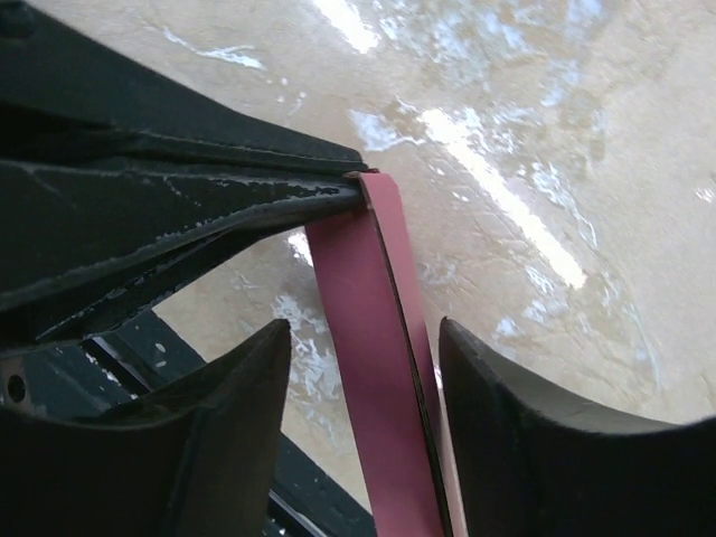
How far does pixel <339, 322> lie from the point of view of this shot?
Around 129 millimeters.
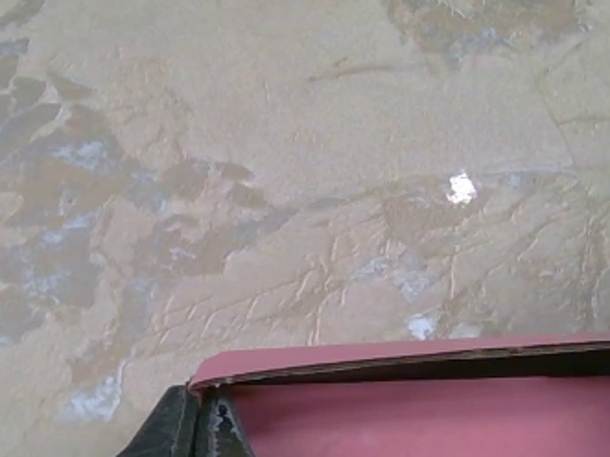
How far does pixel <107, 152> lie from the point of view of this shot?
Around 279 millimeters.
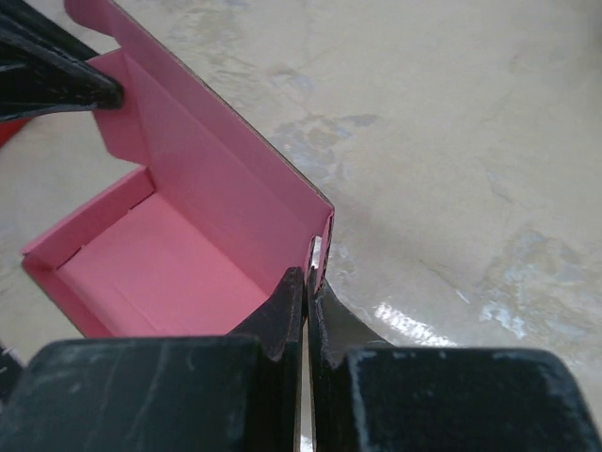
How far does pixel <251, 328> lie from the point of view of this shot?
Around 85 millimeters.
